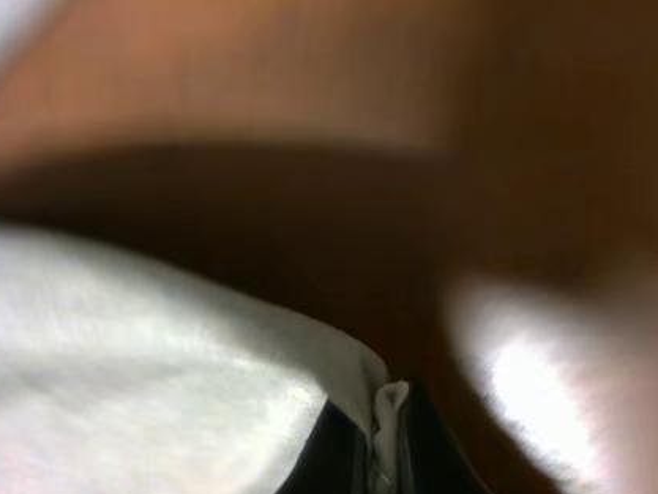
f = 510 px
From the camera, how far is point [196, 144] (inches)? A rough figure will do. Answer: 5
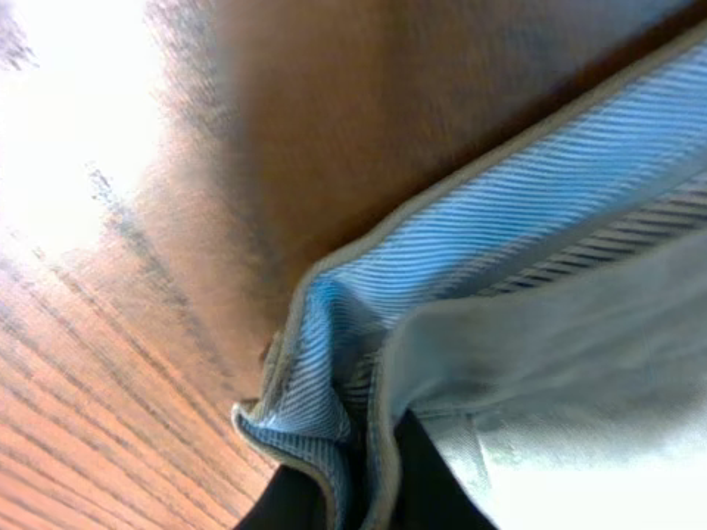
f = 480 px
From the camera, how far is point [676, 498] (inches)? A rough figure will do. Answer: 5
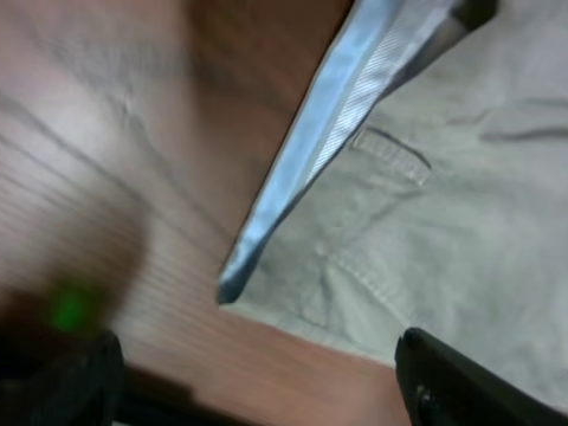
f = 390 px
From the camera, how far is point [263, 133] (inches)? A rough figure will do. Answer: 7
